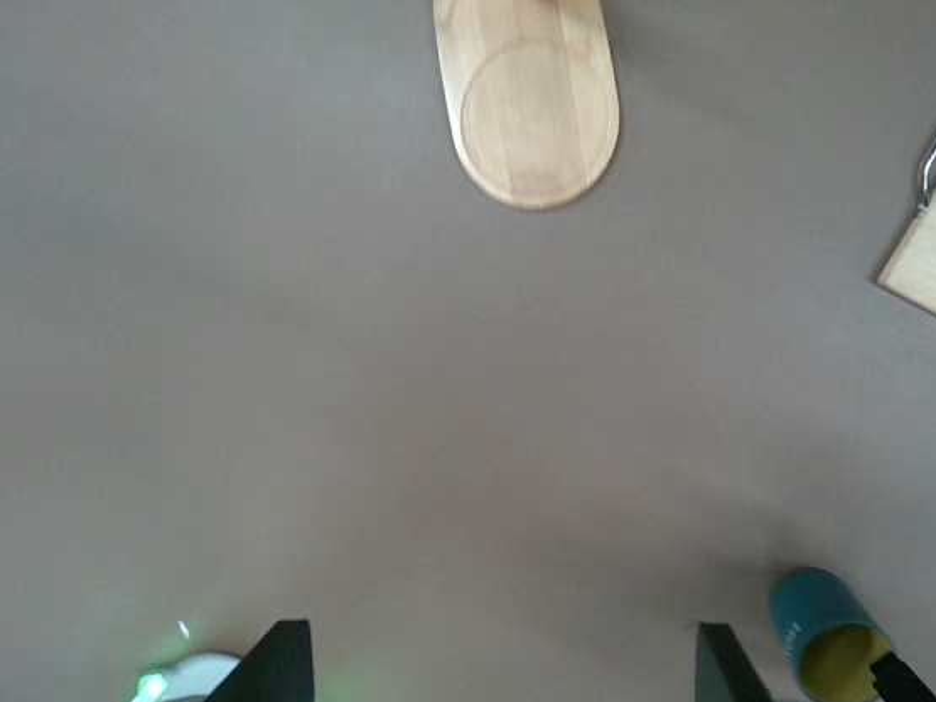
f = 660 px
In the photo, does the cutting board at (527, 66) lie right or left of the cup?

Left.

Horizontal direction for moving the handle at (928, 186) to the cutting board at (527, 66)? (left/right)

Left.

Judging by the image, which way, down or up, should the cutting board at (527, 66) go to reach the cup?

Down.

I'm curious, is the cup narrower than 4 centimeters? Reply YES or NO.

NO.

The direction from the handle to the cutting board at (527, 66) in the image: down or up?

Up.

